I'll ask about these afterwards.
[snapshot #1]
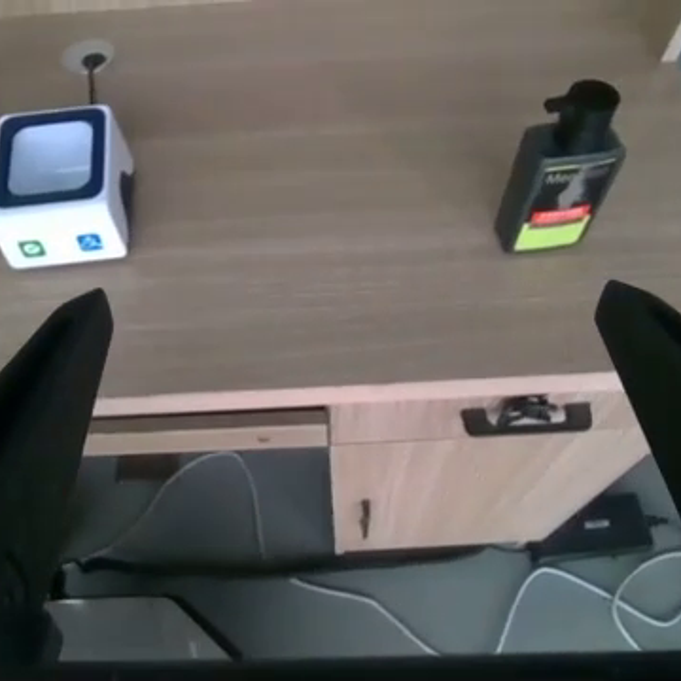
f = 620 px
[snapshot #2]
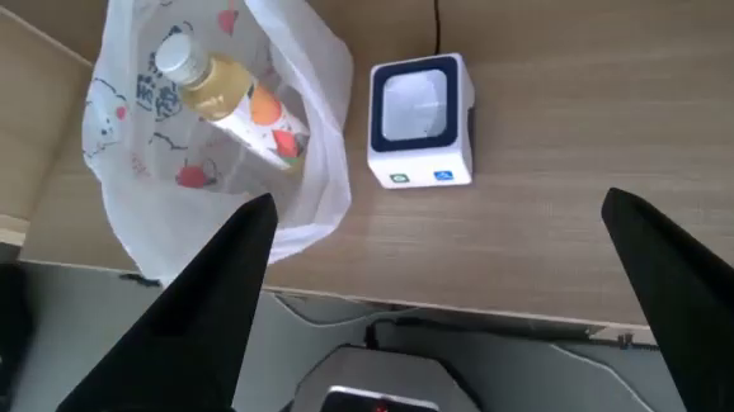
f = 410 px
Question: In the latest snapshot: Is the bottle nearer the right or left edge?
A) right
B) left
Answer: B) left

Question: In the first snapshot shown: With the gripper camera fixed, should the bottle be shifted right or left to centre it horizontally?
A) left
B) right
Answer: A) left

